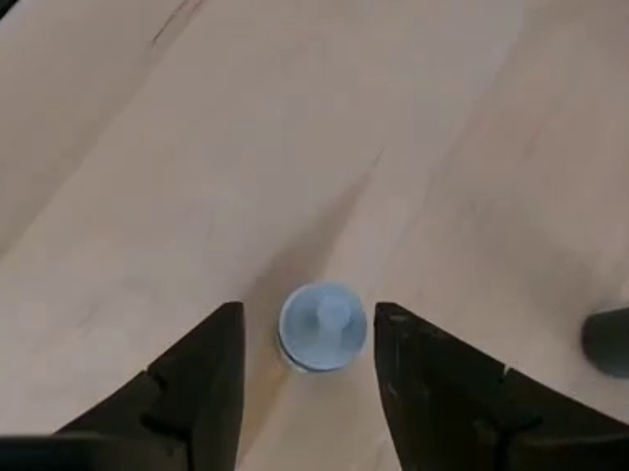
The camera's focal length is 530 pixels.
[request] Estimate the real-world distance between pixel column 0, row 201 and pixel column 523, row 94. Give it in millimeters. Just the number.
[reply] 155
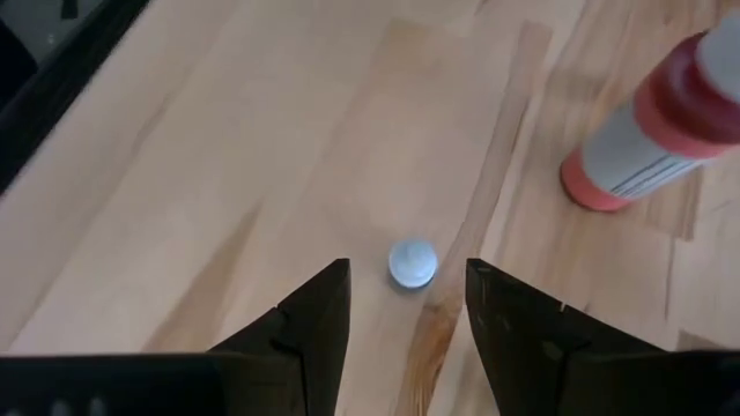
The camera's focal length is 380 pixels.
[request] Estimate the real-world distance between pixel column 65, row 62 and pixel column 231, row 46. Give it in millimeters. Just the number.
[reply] 95
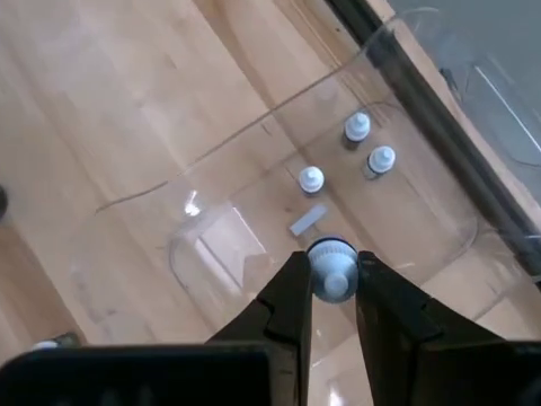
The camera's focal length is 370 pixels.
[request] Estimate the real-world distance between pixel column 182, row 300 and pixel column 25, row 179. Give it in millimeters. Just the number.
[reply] 164
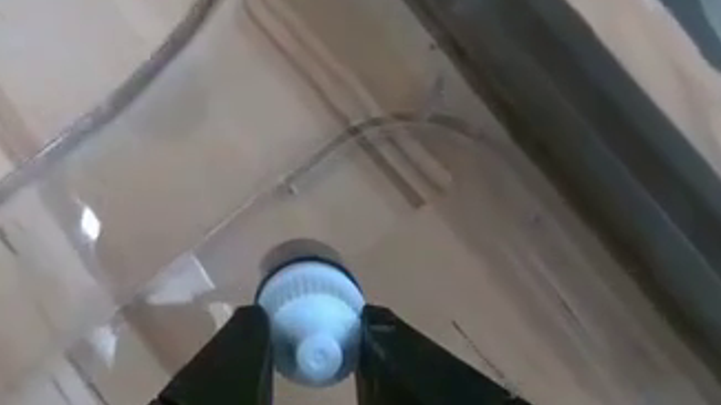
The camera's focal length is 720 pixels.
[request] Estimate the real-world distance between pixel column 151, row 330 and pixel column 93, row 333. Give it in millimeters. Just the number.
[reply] 14
